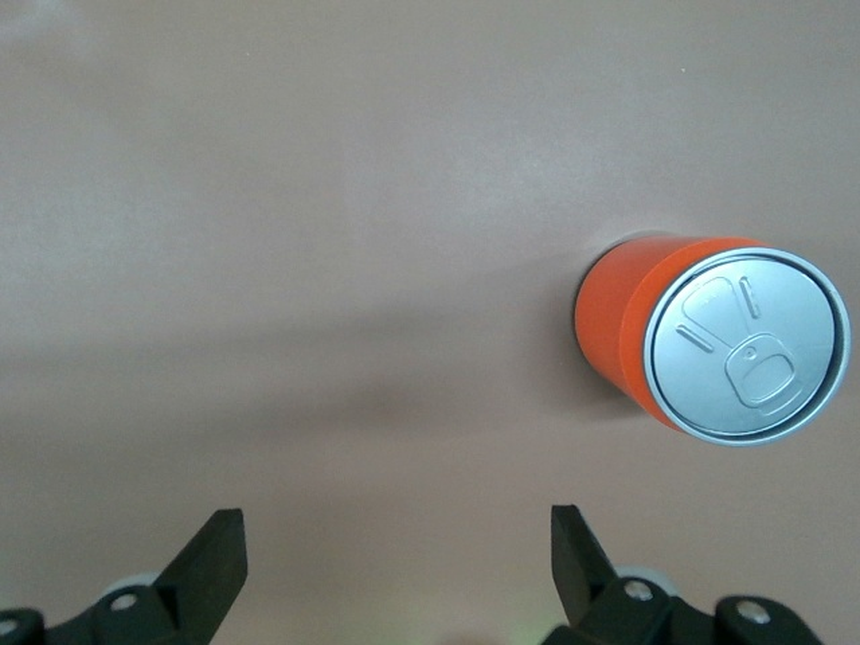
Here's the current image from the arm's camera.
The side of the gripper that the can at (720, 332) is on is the right.
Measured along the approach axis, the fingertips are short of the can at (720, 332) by 25.7 cm.
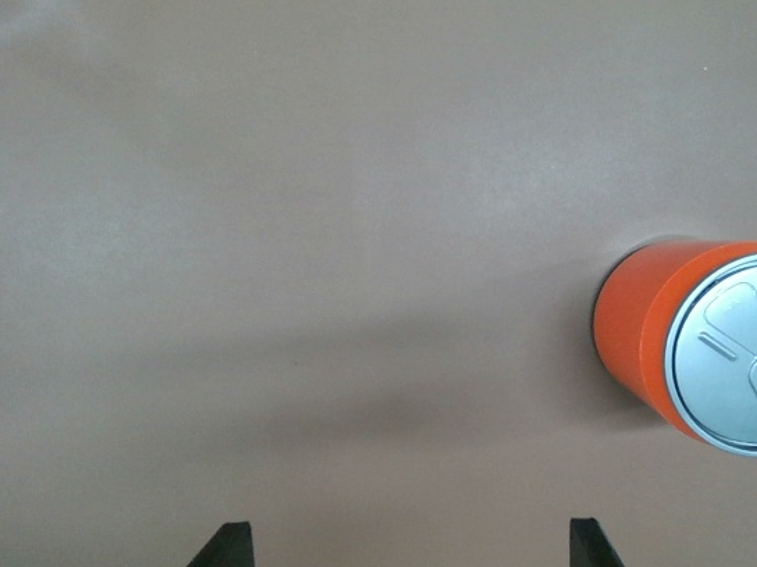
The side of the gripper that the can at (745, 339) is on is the right.
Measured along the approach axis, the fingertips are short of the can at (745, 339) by 25.8 cm.
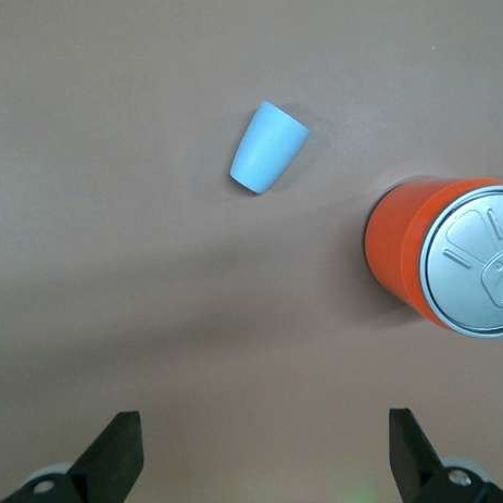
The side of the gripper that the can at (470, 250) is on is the right.
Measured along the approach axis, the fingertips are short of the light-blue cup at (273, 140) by 40.6 cm.
